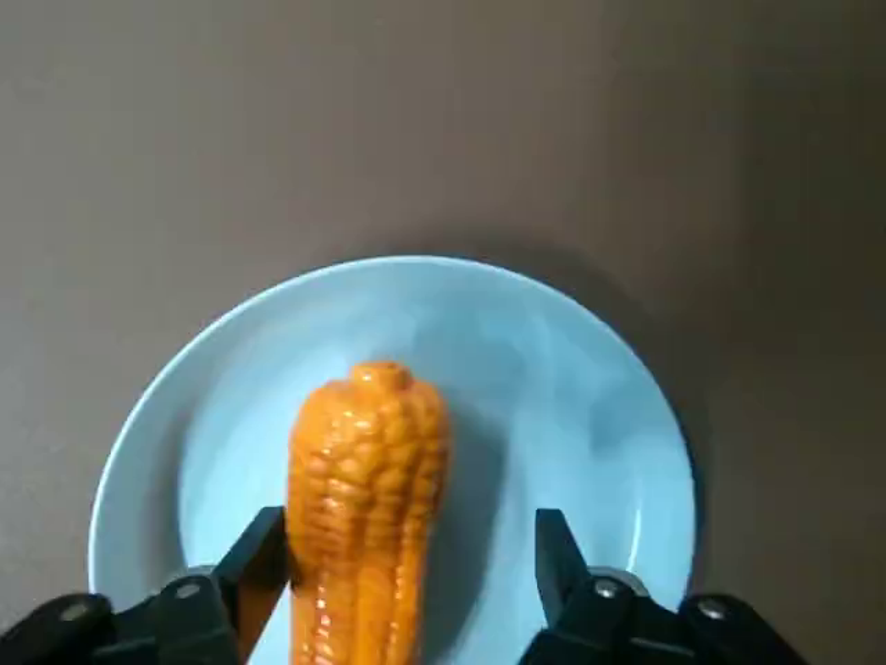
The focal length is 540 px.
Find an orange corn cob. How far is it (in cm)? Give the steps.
Pixel: (367, 485)
Endpoints: (287, 509), (435, 518)
Size in the image = sqrt((435 - 287)**2 + (518 - 509)**2) = 148 px
True size ~ 3.9 cm
Depth = focal length * true size / size in the image = 540 * 3.9 / 148 = 14.2 cm
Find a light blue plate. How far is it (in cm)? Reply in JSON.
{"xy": [582, 416], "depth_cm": 18.1}
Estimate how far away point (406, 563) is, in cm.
14.3
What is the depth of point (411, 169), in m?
0.165
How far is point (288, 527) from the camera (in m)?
0.142
